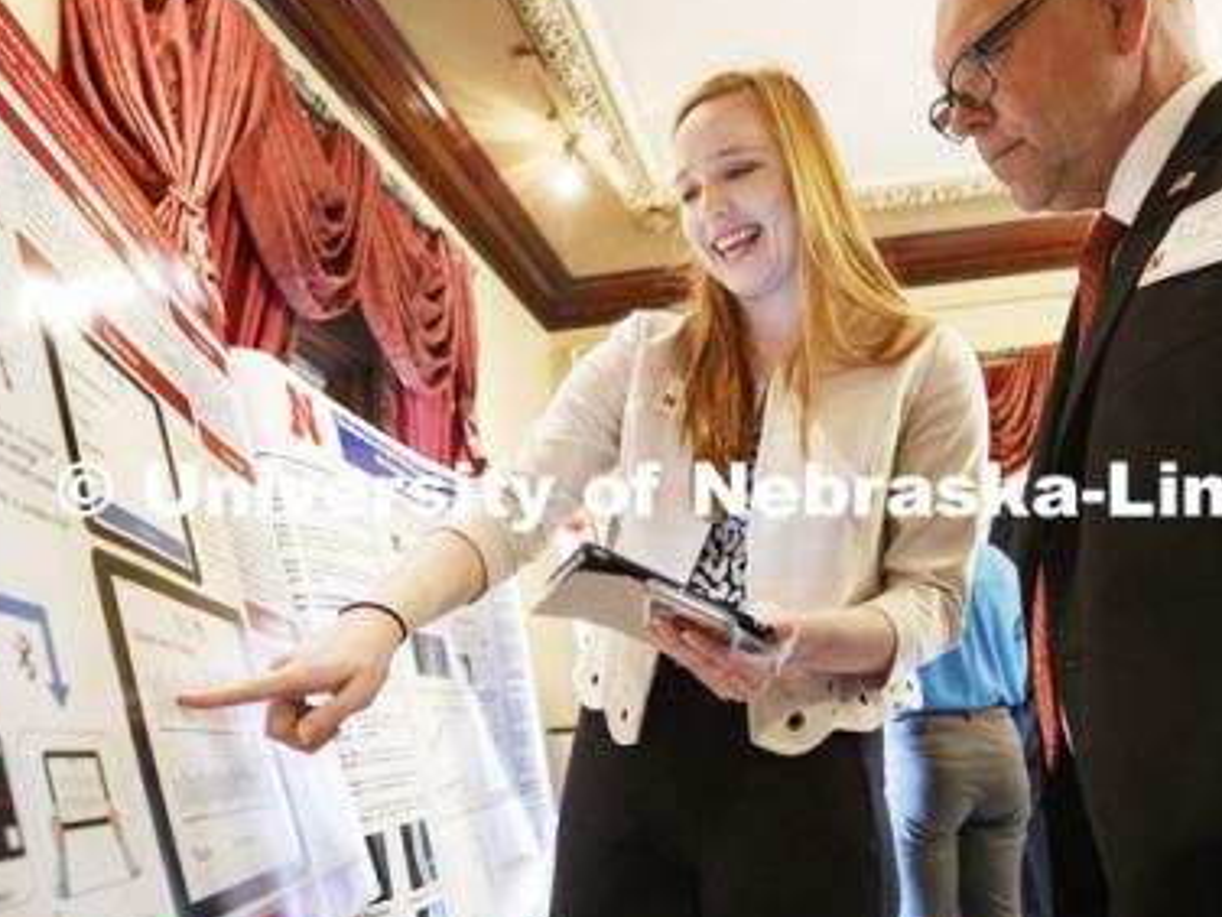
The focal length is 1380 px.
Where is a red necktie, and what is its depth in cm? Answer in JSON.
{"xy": [1038, 596], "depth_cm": 139.8}
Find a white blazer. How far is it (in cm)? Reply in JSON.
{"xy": [778, 547], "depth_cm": 146.3}
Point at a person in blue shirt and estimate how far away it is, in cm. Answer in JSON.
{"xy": [970, 886], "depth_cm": 277.7}
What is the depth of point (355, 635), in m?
1.365
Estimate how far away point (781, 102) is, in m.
1.595
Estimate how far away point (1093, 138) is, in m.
1.409
